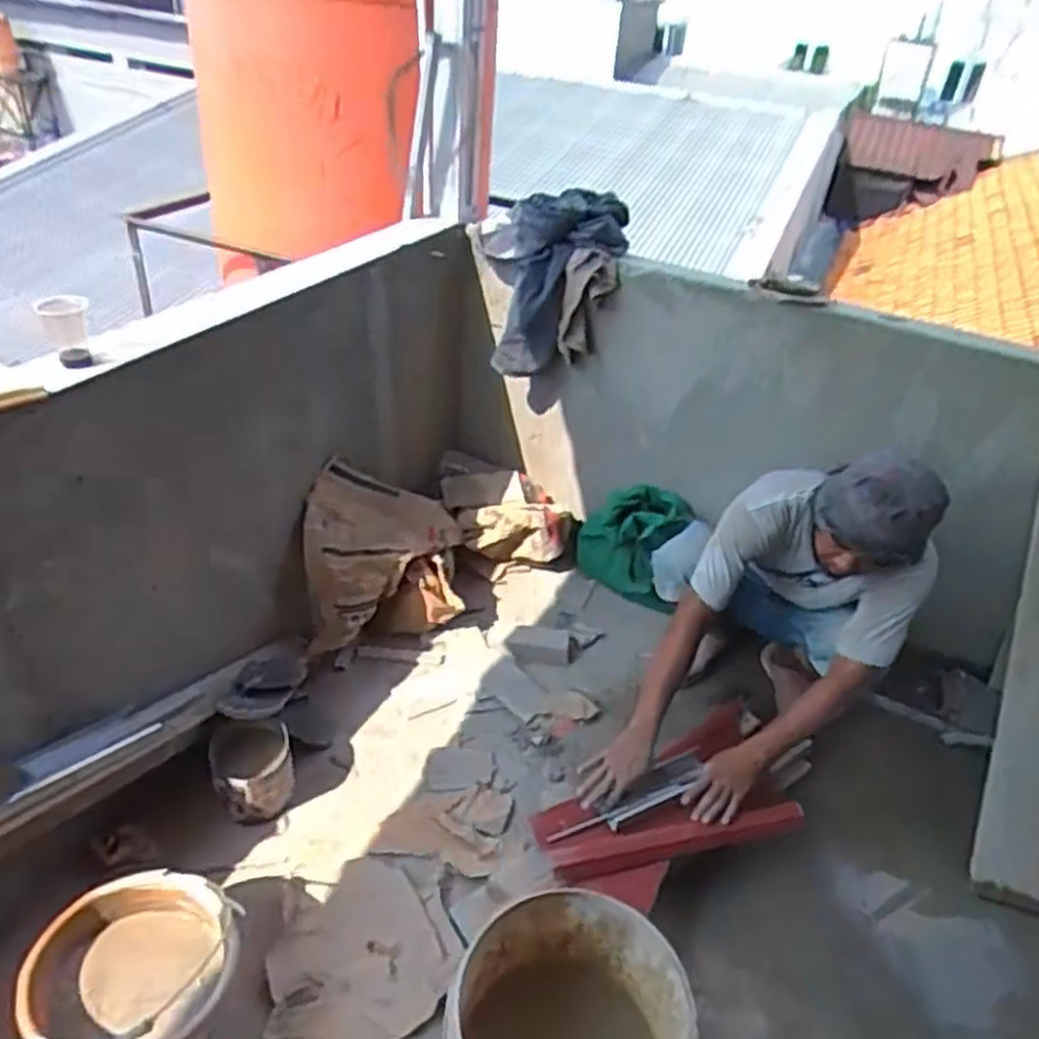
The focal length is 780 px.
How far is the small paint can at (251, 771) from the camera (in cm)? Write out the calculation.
Edge pixels: (251, 720), (251, 824)
Real size ≈ 20.1 cm
Size in the image = 824 - 720 = 104 px
Depth = focal length · real size / size in the image = 780 · 20.1 / 104 = 150.8 cm
